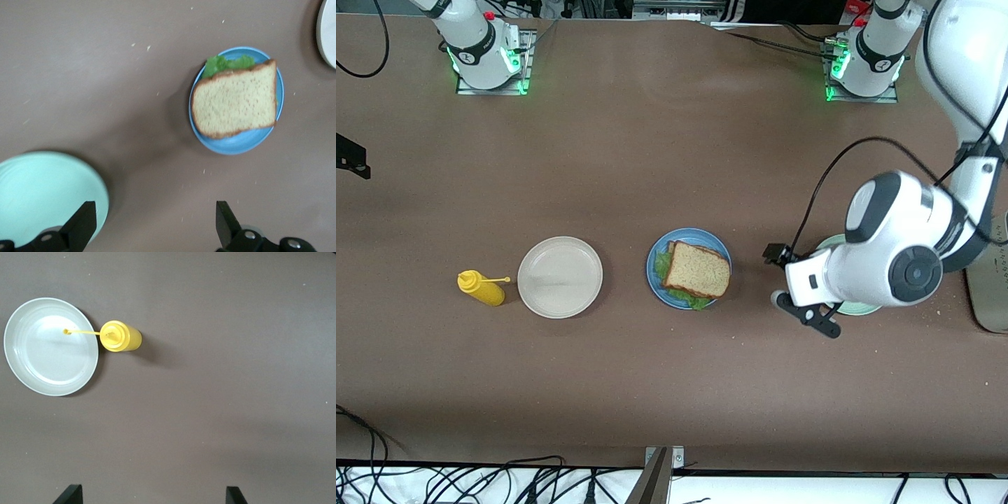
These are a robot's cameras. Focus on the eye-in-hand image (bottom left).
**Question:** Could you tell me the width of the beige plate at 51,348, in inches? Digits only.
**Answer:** 7.7

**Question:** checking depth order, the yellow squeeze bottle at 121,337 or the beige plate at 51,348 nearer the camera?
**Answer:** yellow squeeze bottle

